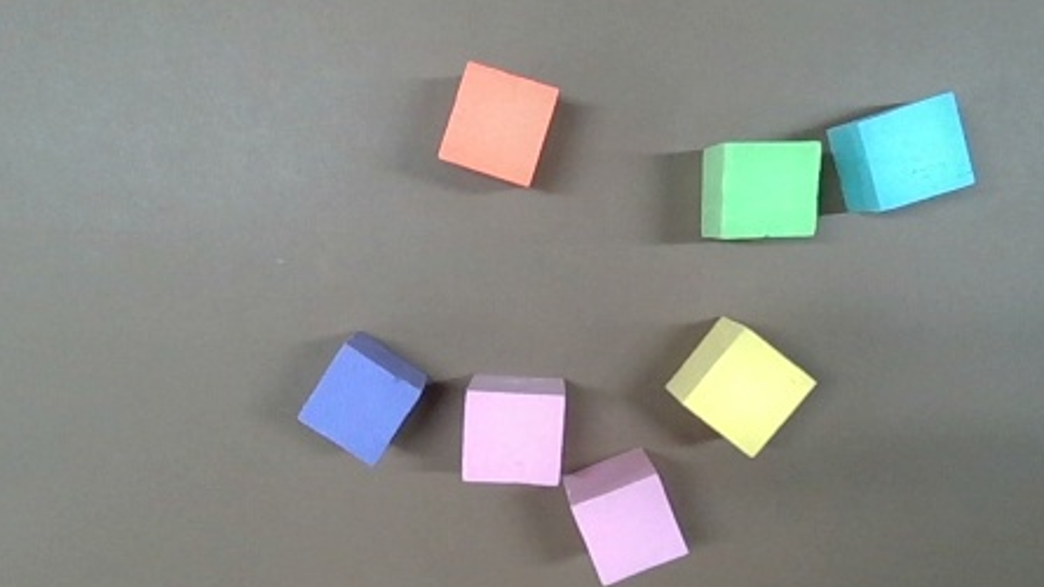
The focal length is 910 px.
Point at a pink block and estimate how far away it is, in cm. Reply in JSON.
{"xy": [618, 501], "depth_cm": 58.5}
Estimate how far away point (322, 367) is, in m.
0.640
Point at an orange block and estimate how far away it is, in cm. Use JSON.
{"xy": [503, 111], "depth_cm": 56.0}
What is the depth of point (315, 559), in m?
0.658
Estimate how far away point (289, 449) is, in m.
0.648
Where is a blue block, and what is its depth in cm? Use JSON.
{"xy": [369, 393], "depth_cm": 58.2}
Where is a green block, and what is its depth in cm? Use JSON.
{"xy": [758, 181], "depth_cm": 56.3}
